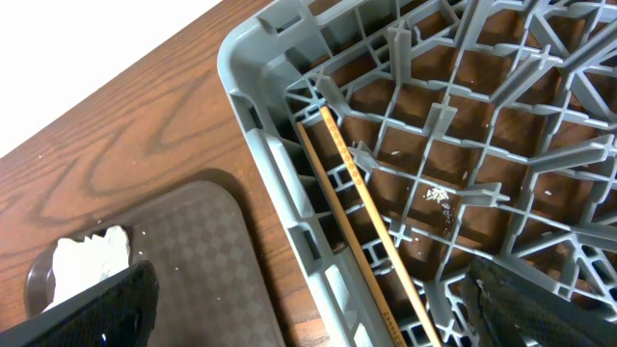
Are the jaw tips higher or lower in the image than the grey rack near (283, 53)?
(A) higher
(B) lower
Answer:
(B) lower
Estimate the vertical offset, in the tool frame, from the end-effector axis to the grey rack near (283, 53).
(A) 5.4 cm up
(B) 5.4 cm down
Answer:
(A) 5.4 cm up
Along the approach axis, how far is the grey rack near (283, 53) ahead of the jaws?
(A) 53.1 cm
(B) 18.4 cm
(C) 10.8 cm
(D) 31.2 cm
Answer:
(B) 18.4 cm
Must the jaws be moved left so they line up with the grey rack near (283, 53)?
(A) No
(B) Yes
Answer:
(B) Yes
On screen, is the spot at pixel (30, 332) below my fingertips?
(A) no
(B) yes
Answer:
(B) yes
